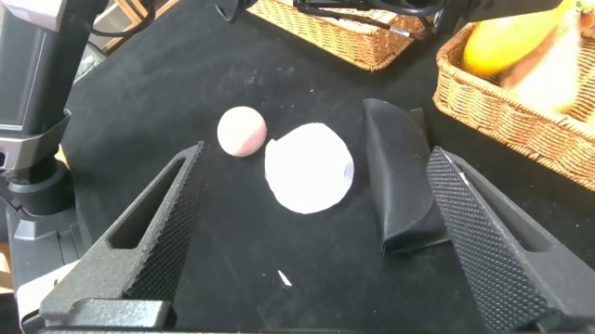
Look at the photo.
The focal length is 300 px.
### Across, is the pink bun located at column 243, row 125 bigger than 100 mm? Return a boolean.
false

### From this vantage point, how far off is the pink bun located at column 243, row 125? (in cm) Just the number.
39.7

